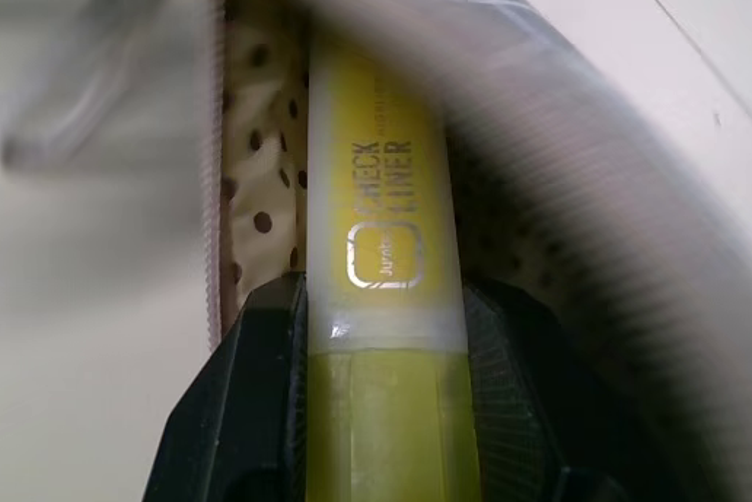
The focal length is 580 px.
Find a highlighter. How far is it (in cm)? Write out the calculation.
Position in the image: (373, 342)
Opposite edges: (309, 315), (464, 315)
Apparent span = 464 - 309 = 155 px
Real span: about 2.3 cm
Depth = focal length * real span / apparent span = 580 * 2.3 / 155 = 8.6 cm
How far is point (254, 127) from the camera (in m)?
0.10
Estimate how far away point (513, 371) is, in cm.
7.0
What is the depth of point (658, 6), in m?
0.23
